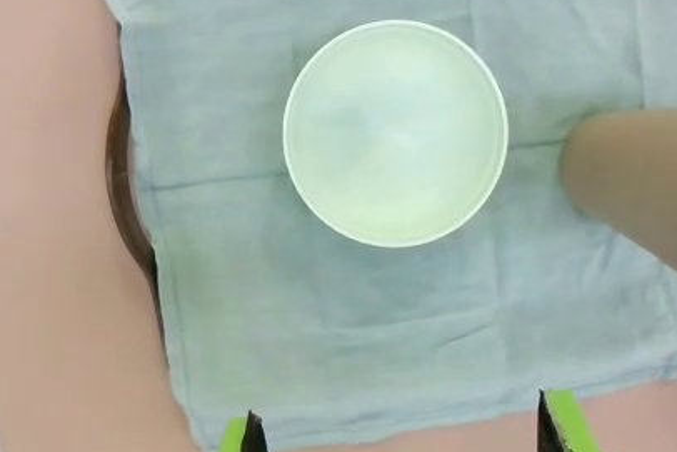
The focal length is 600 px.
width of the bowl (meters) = 0.13
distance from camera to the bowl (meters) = 0.35
